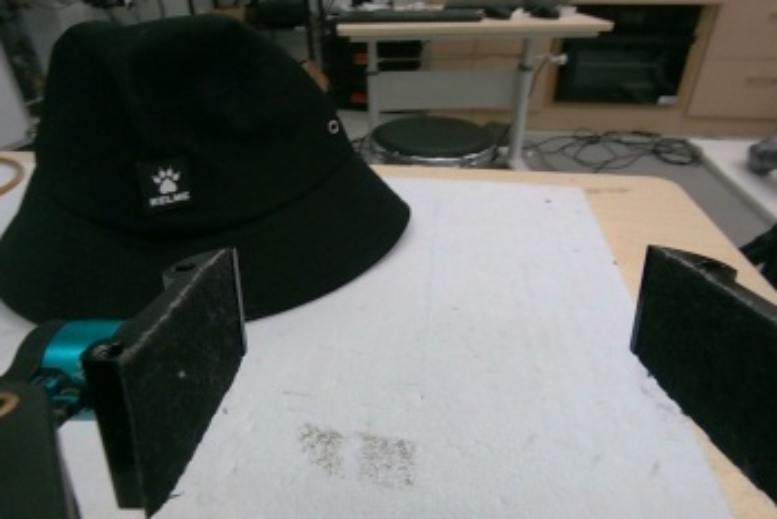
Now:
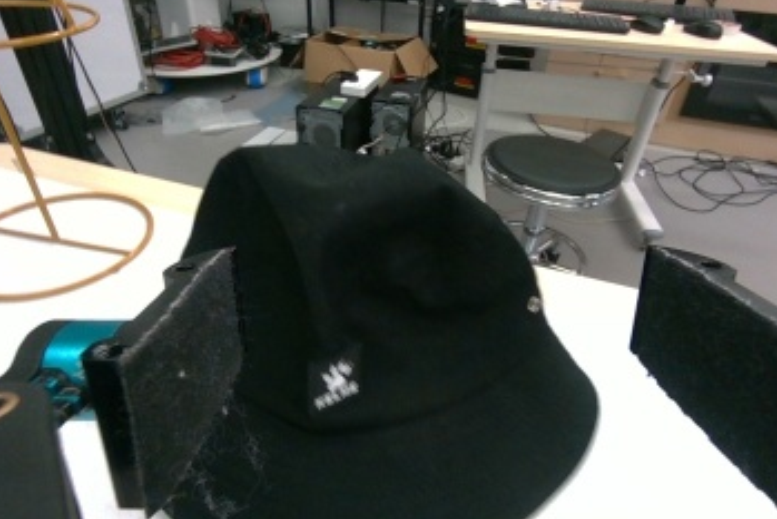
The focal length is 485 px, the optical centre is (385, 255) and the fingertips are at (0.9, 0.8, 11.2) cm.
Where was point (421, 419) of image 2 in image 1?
[250, 221]
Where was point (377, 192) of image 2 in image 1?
[174, 30]
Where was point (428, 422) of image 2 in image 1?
[256, 222]
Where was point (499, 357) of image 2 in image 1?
[311, 169]
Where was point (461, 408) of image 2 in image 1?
[283, 209]
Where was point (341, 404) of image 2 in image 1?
[175, 205]
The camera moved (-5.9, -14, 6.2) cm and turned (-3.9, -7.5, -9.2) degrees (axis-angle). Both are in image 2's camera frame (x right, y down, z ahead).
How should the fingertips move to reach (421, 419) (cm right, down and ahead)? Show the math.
In image 1: (250, 221)
Lens distortion: small
Corrected for the turn = (250, 221) rotated by (3.9, 7.5, 9.2) degrees = (325, 173)
Shift in y = 173 - 419 = -246 px
Pixels from centre = 173 - 255 = -82 px
Depth = (focal length × move down - pixels from centre × move ahead) / shift = (485 × (-14) - (-82) × 6.2) / (-246) = (-6790 - (-508.4)) / (-246) = -6281.6 / (-246) = 25.5 cm
Right of the camera = (x - centre x) × depth / focal length = (421 - 385) × 25.5 / 485 = 1.9 cm
Down from the camera = (y - centre y) × depth / focal length = (419 - 255) × 25.5 / 485 = 8.6 cm
From the fingertips = (right, down, depth) - fingertips = (1.9, 8.6, 25.5) - (0.9, 0.8, 11.2) = (1.0, 7.8, 14.3) cm
Between the fingers? no
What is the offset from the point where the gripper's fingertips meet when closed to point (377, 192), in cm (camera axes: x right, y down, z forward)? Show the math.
In image 1: (174, 30)
Lens distortion: small
Corrected for the turn = (174, 30) rotated by (3.9, 7.5, 9.2) degrees = (280, -27)
Shift in y = -27 - 192 = -219 px
Pixels from centre = -27 - 255 = -282 px
Depth = (focal length × move down - pixels from centre × move ahead) / shift = (485 × (-14) - (-282) × 6.2) / (-219) = (-6790 - (-1748.4)) / (-219) = -5041.6 / (-219) = 23.0 cm
Right of the camera = (x - centre x) × depth / focal length = (377 - 385) × 23.0 / 485 = -0.4 cm
Down from the camera = (y - centre y) × depth / focal length = (192 - 255) × 23.0 / 485 = -3.0 cm
From the fingertips = (right, down, depth) - fingertips = (-0.4, -3.0, 23.0) - (0.9, 0.8, 11.2) = (-1.3, -3.8, 11.8) cm
Between the fingers? no
